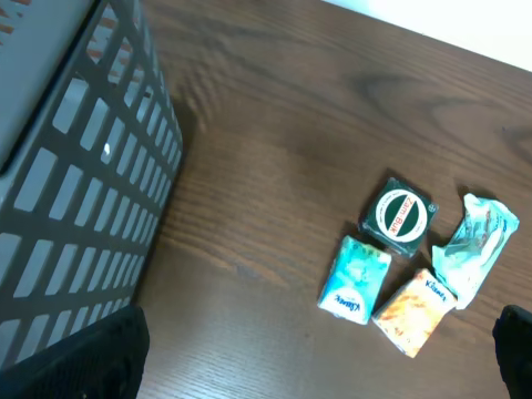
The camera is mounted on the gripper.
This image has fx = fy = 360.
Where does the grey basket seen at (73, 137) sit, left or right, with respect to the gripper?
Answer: Left.
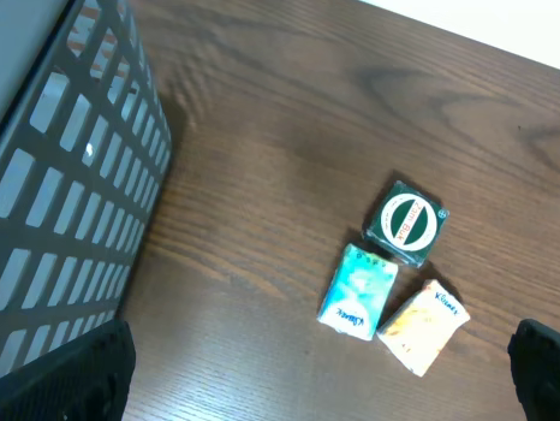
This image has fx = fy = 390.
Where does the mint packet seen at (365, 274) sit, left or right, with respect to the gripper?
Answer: Right.
